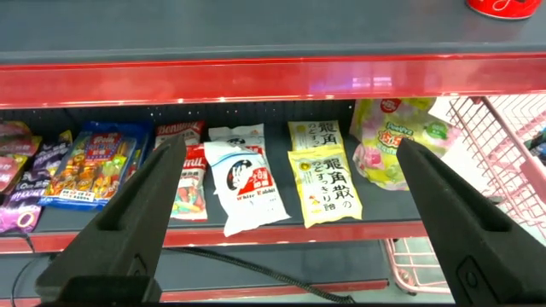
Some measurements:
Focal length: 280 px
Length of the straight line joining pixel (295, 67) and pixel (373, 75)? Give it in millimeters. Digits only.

65

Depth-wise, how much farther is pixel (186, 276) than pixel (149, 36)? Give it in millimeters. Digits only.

505

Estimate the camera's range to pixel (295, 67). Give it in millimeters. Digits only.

228

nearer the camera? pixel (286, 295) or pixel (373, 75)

pixel (373, 75)

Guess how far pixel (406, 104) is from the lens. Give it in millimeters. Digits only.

472

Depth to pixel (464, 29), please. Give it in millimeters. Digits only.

242

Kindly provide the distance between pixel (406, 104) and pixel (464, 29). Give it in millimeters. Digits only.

239

